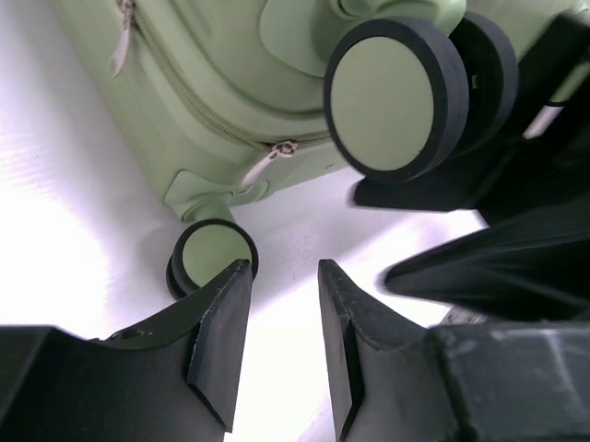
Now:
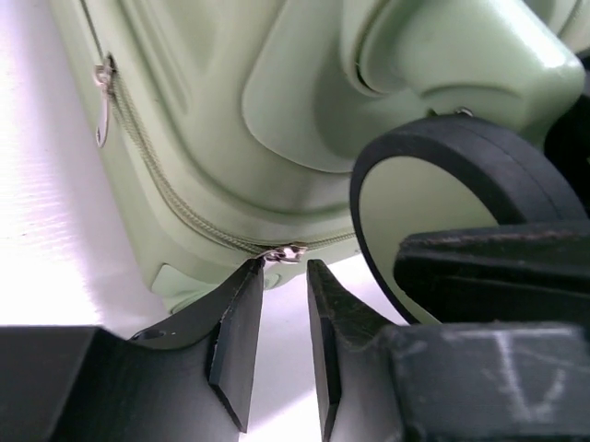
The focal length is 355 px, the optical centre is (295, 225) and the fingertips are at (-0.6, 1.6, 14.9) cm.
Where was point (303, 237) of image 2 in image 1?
[296, 136]
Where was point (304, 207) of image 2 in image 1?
[298, 107]
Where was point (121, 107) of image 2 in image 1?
[144, 33]
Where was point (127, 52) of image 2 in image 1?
out of view
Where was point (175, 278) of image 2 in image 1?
[190, 183]
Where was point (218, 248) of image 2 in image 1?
[232, 146]
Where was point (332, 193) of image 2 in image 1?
[319, 96]
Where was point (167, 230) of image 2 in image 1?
[188, 136]
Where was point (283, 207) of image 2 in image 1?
[284, 107]
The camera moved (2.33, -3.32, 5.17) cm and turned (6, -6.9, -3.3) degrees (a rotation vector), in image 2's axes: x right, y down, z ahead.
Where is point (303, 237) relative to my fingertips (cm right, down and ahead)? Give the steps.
Match in image 1: (296, 136)
Lens distortion: small
With the camera's turn undone = (296, 136) rotated by (-6, 6.9, 3.3) degrees = (343, 176)
Shift in y = 176 - 237 = -61 px
Pixels from centre = 176 - 225 = -49 px
Depth = (focal length * move down - pixels from centre * move ahead) / shift = (355 * (-3.32) - (-49) * 5.17) / (-61) = (-1178.6 - (-253.33)) / (-61) = -925.27 / (-61) = 15.2 cm
Right of the camera = (x - centre x) * depth / focal length = (303 - 295) * 15.2 / 355 = 0.3 cm
Down from the camera = (y - centre y) * depth / focal length = (237 - 225) * 15.2 / 355 = 0.5 cm
Offset = (right, down, depth) - fingertips = (0.3, 0.5, 15.2) - (-0.6, 1.6, 14.9) = (0.9, -1.1, 0.3) cm
Between the fingers? maybe
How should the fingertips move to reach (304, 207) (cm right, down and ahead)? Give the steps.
Match in image 1: (298, 107)
Lens distortion: small
With the camera's turn undone = (298, 107) rotated by (-6, 6.9, 3.3) degrees = (346, 148)
Shift in y = 148 - 207 = -59 px
Pixels from centre = 148 - 225 = -77 px
Depth = (focal length * move down - pixels from centre * move ahead) / shift = (355 * (-3.32) - (-77) * 5.17) / (-59) = (-1178.6 - (-398.09)) / (-59) = -780.51 / (-59) = 13.2 cm
Right of the camera = (x - centre x) * depth / focal length = (304 - 295) * 13.2 / 355 = 0.3 cm
Down from the camera = (y - centre y) * depth / focal length = (207 - 225) * 13.2 / 355 = -0.7 cm
Offset = (right, down, depth) - fingertips = (0.3, -0.7, 13.2) - (-0.6, 1.6, 14.9) = (0.9, -2.3, -1.7) cm
Between the fingers? no
